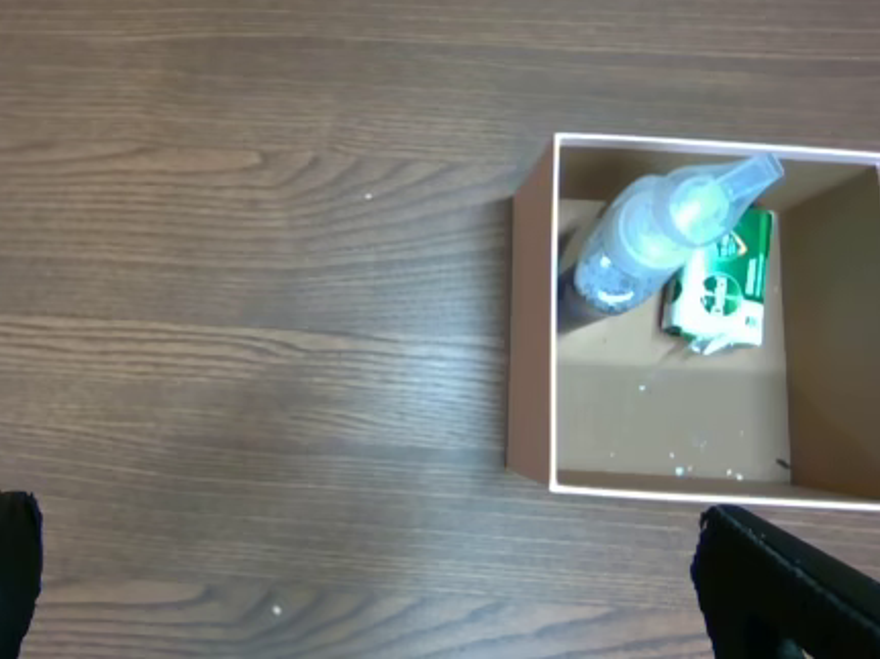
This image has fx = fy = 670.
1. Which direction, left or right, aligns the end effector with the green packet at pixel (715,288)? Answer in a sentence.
With the gripper as reference, the green packet at pixel (715,288) sits to the right.
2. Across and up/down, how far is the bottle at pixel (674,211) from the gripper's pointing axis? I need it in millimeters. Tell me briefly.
Shift 130 mm to the right and 22 mm down.
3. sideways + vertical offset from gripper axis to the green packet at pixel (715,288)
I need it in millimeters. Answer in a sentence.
It's 210 mm to the right and 105 mm down in the gripper's frame.
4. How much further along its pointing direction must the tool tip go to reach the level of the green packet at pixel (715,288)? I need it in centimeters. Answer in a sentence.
The forward offset of the green packet at pixel (715,288) from the gripper's fingertips along the gripper's pointing direction is 30 cm.
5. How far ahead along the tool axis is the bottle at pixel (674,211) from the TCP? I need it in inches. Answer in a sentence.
The remaining forward travel before the fingers are even with the bottle at pixel (674,211) is 8 in.
